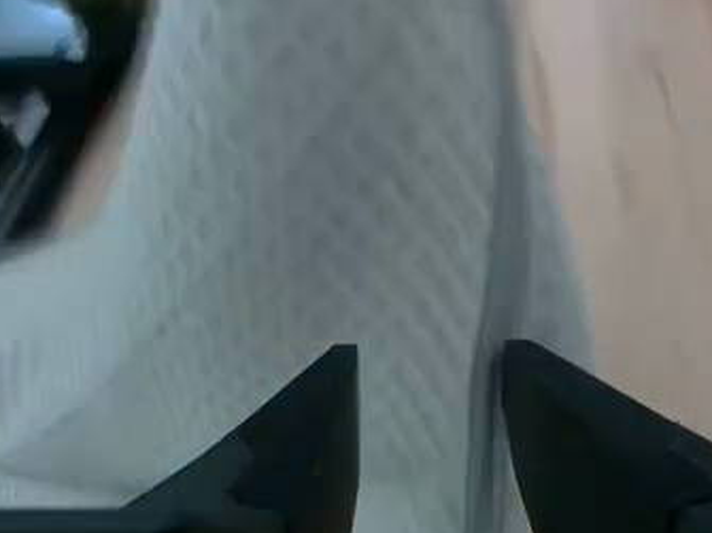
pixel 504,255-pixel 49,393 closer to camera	pixel 504,255
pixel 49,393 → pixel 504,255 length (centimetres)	17.3
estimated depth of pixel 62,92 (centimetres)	38.2
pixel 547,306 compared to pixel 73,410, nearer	pixel 547,306
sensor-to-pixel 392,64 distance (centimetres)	12.0
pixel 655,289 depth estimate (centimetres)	22.1
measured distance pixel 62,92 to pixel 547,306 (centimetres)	33.9
